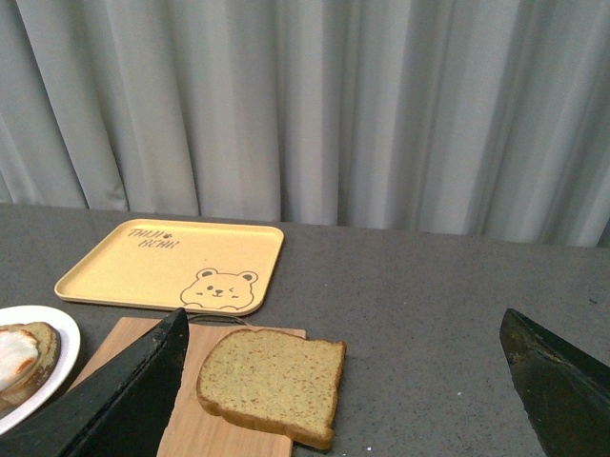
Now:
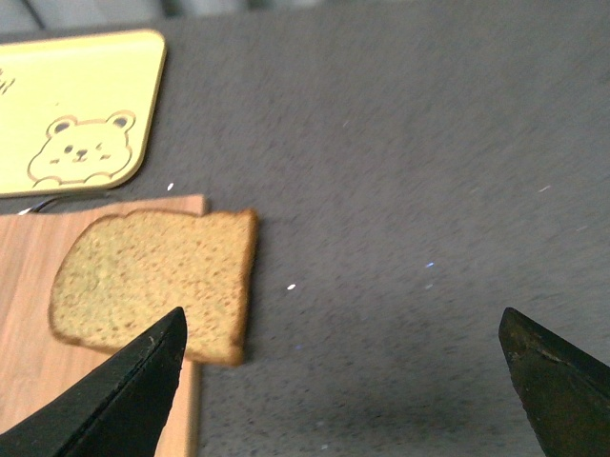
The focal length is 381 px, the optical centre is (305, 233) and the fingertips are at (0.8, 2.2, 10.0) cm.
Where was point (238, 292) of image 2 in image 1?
[332, 393]
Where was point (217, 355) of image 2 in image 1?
[316, 432]
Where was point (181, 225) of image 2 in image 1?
[294, 343]
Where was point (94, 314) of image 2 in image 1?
[229, 389]
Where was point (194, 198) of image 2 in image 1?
[300, 330]
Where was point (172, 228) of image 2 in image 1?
[288, 344]
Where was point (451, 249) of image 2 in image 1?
[486, 398]
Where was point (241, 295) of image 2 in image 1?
[334, 395]
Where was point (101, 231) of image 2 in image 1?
[238, 338]
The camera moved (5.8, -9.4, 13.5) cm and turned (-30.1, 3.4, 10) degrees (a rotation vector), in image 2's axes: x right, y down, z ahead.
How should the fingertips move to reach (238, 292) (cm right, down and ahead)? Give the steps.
In image 1: (332, 393)
Lens distortion: small
With the camera's turn undone = (332, 393) rotated by (30.1, -3.4, -10) degrees = (316, 180)
Shift in y = 180 - 292 = -112 px
Pixels from centre = 180 - 233 = -53 px
Depth = (focal length * move down - pixels from centre * move ahead) / shift = (381 * (-9.4) - (-53) * 13.5) / (-112) = (-3581.4 - (-715.5)) / (-112) = -2865.9 / (-112) = 25.6 cm
Right of the camera = (x - centre x) * depth / focal length = (238 - 305) * 25.6 / 381 = -4.5 cm
Down from the camera = (y - centre y) * depth / focal length = (292 - 233) * 25.6 / 381 = 4.0 cm
Offset = (right, down, depth) - fingertips = (-4.5, 4.0, 25.6) - (0.8, 2.2, 10.0) = (-5.3, 1.8, 15.6) cm
If I closed now, would that point be between the fingertips? no
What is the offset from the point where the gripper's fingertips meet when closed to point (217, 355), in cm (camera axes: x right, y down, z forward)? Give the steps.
In image 1: (316, 432)
Lens distortion: small
With the camera's turn undone = (316, 432) rotated by (30.1, -3.4, -10) degrees = (307, 215)
Shift in y = 215 - 355 = -140 px
Pixels from centre = 215 - 233 = -18 px
Depth = (focal length * move down - pixels from centre * move ahead) / shift = (381 * (-9.4) - (-18) * 13.5) / (-140) = (-3581.4 - (-243)) / (-140) = -3338.4 / (-140) = 23.8 cm
Right of the camera = (x - centre x) * depth / focal length = (217 - 305) * 23.8 / 381 = -5.5 cm
Down from the camera = (y - centre y) * depth / focal length = (355 - 233) * 23.8 / 381 = 7.6 cm
Offset = (right, down, depth) - fingertips = (-5.5, 7.6, 23.8) - (0.8, 2.2, 10.0) = (-6.3, 5.4, 13.8) cm
If I closed now, would that point be between the fingertips? no
